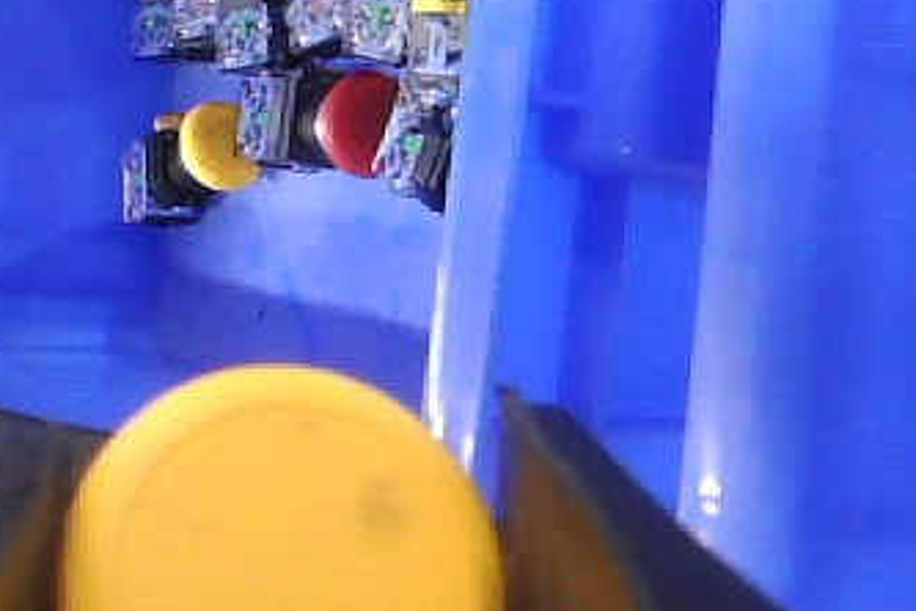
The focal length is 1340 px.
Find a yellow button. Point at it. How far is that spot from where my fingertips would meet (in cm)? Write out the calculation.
Where the fingertips would meet: pixel (285, 517), depth ≈ 11.7 cm
Yellow button: pixel (281, 590), depth ≈ 9.9 cm
Forward = object depth - fingertip depth = 9.9 - 11.7 = -1.8 cm
Right of the fingertips ≈ 0.0 cm
Down from the fingertips ≈ 0.0 cm
Distance = √(forward² + right² + down²) = √((-1.8)² + 0.0² + 0.0²) = 1.8 cm
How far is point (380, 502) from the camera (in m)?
0.102
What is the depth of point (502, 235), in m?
0.197
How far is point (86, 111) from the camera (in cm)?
60.7
